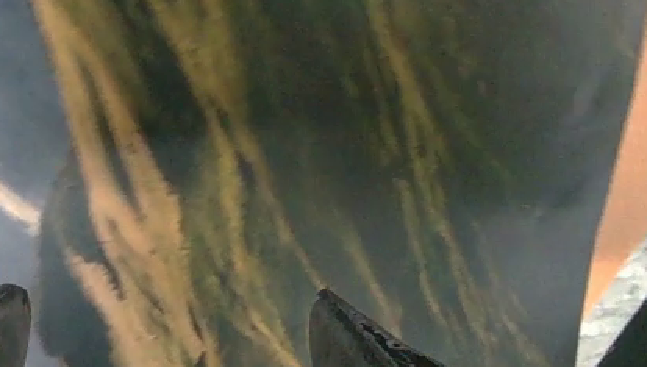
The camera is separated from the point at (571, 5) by 0.226m.
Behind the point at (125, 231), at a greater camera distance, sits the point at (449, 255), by 0.053m.
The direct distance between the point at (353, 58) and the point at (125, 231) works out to 0.086m.
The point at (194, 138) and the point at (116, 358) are 0.083m apart.
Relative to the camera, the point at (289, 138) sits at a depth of 0.208m.
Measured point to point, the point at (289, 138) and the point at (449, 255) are 0.081m apart.
